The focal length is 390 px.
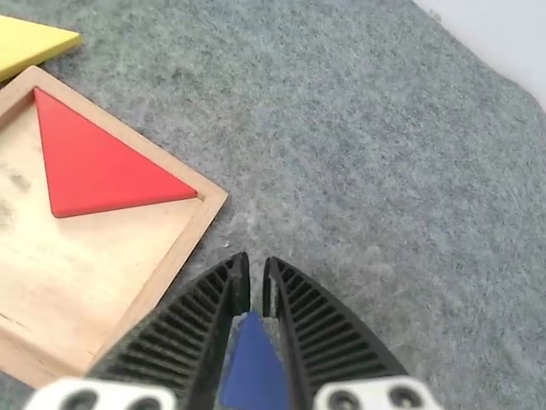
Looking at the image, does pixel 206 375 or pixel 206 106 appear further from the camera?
pixel 206 106

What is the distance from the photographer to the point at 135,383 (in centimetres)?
7.6

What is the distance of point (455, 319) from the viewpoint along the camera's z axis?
0.788 feet

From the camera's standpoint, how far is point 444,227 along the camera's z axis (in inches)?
10.28

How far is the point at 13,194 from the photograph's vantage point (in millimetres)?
184

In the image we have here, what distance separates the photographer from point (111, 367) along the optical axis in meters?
0.081

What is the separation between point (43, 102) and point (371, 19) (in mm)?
241

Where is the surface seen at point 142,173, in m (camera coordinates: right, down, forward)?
(-0.065, -0.014, 0.198)

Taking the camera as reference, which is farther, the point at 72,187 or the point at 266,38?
the point at 266,38

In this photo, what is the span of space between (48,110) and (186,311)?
0.488ft

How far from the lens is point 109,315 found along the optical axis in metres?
0.181

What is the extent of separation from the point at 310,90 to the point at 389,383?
0.218 meters

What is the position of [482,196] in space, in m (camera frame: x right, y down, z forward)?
(0.154, -0.003, 0.282)

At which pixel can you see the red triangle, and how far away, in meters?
[95,171], 0.192 meters

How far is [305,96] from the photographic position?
10.22 inches

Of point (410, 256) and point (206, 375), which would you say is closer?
point (206, 375)

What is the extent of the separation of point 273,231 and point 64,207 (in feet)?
0.348

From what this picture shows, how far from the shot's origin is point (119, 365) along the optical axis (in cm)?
8.2
